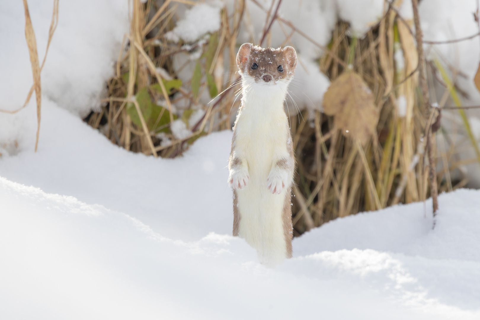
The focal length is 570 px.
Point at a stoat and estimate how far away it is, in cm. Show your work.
Pixel: (262, 152)
Opposite edges: (262, 49), (264, 264)
Span in pixels = √((264 - 262)² + (264 - 49)²) = 215 px
Real span ≈ 17.6 cm
Distance = focal length × real span / span in pixels = 570 × 17.6 / 215 = 46.7 cm
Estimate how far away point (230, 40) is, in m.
0.669
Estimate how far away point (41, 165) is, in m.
0.548
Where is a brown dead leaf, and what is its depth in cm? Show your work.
Pixel: (352, 106)
Opposite edges: (339, 76), (366, 142)
Span in pixels = √((366 - 339)² + (142 - 76)²) = 71 px
Real span ≈ 7.6 cm
Distance = focal length × real span / span in pixels = 570 × 7.6 / 71 = 61.0 cm
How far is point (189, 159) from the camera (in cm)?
62.8
